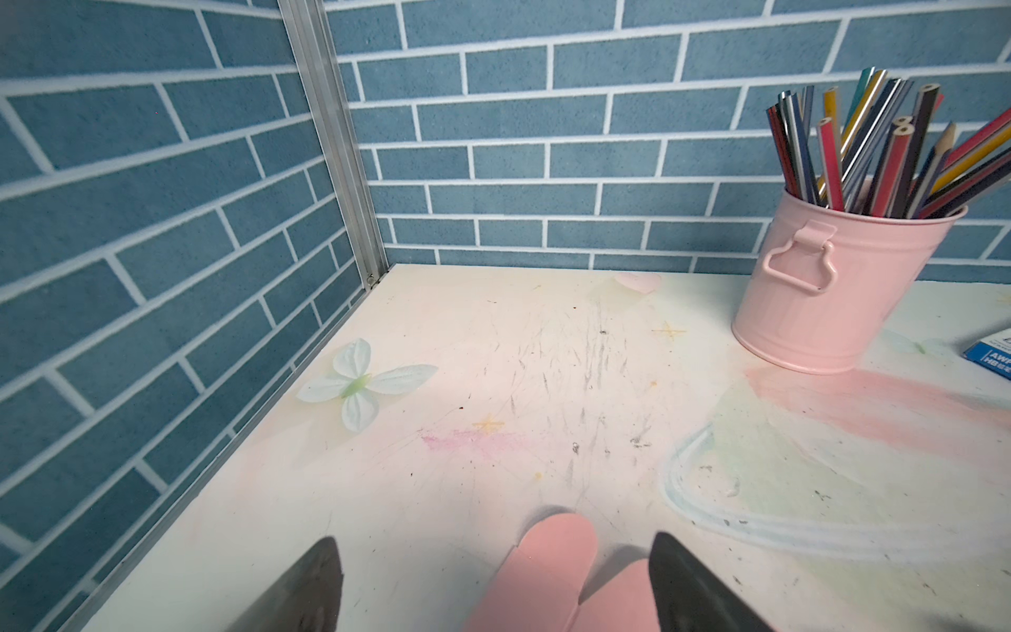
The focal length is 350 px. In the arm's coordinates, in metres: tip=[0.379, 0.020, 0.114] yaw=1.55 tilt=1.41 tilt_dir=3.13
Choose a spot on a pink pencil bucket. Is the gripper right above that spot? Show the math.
Pink pencil bucket: at (840, 264)
Going straight down, the gripper lands: below the picture
Gap right in the picture ~ 0.239 m
Gap up in the picture ~ 0.176 m
Picture right, in the arm's axes = (cos(yaw), sin(yaw)) = (cos(1.55), sin(1.55)) = (0.021, 1.000)
Picture up, in the arm's axes = (-sin(yaw), cos(yaw)) = (-1.000, 0.021)
Move = gap right * picture right + gap up * picture up = 0.239 * (0.021, 1.000) + 0.176 * (-1.000, 0.021) = (-0.171, 0.243) m
Target = tip + move = (0.379, 0.020) + (-0.171, 0.243) = (0.208, 0.263) m
Length of the move = sqrt((-0.171)**2 + 0.243**2) = 0.297 m
Lined up (within 0.02 m)? 0.297 >= 0.02, so no
